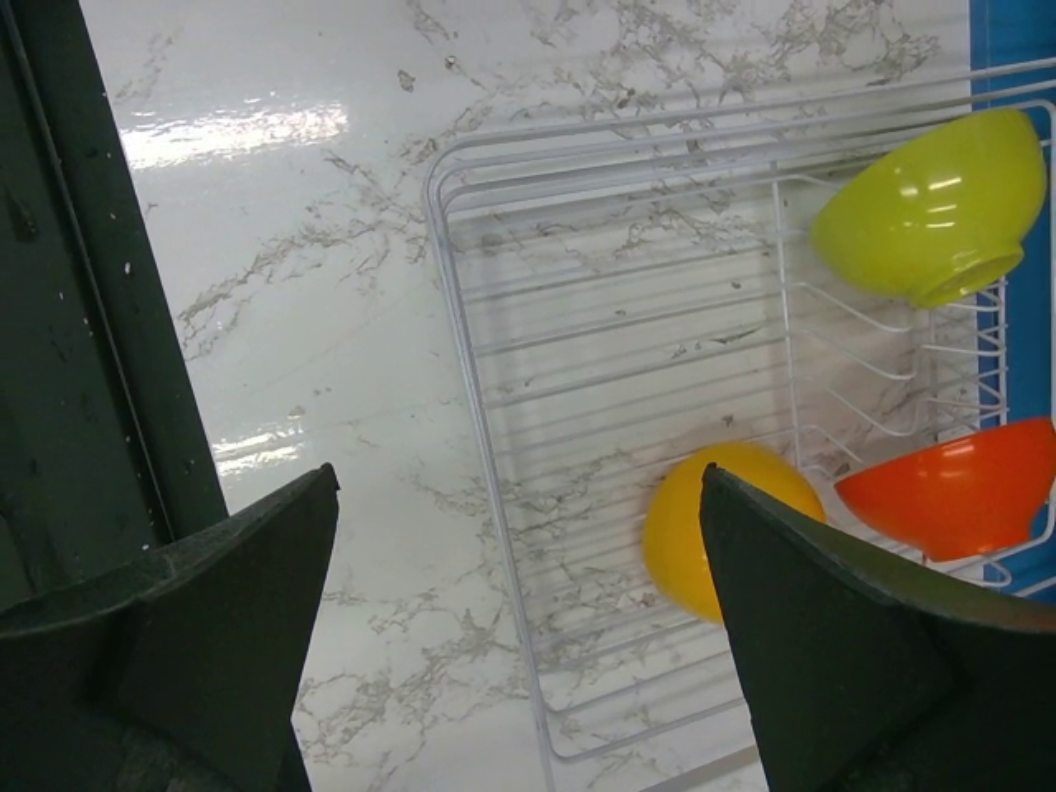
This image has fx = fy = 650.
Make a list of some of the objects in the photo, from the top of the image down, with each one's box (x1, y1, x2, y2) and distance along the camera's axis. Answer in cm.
white wire dish rack: [426, 61, 1056, 790]; 38.1 cm
yellow bowl: [810, 109, 1046, 309]; 29.9 cm
orange bowl: [835, 417, 1056, 561]; 32.0 cm
yellow bowl: [644, 442, 825, 622]; 35.5 cm

